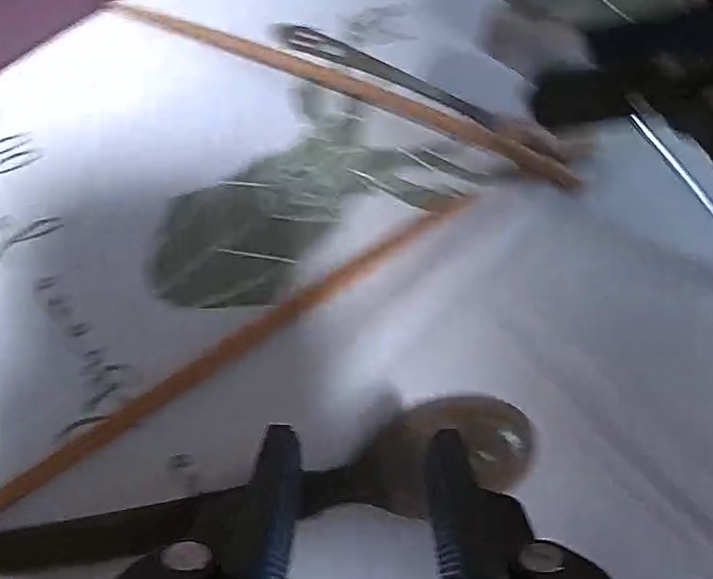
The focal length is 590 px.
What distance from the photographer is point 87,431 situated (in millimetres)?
150

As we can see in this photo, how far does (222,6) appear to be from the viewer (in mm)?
234

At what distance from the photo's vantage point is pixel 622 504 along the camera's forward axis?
0.512ft

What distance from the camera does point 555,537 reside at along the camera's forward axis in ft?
0.493

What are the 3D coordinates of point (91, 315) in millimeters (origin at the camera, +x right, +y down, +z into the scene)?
(-80, 8, 167)

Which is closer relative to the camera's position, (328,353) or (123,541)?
(123,541)

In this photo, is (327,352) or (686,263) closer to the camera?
(327,352)

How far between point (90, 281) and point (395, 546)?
11.9 centimetres

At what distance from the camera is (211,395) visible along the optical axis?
0.524 feet

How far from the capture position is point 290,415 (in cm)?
15.9

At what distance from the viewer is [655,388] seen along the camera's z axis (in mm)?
174

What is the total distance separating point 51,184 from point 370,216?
0.367 feet

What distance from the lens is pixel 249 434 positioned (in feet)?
0.510

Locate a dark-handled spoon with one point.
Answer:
[473, 432]

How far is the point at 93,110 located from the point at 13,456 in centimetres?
12.9

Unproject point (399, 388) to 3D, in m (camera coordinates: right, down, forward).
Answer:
(0.012, 0.028, 0.166)

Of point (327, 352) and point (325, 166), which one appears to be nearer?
point (327, 352)

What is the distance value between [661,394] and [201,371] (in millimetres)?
144
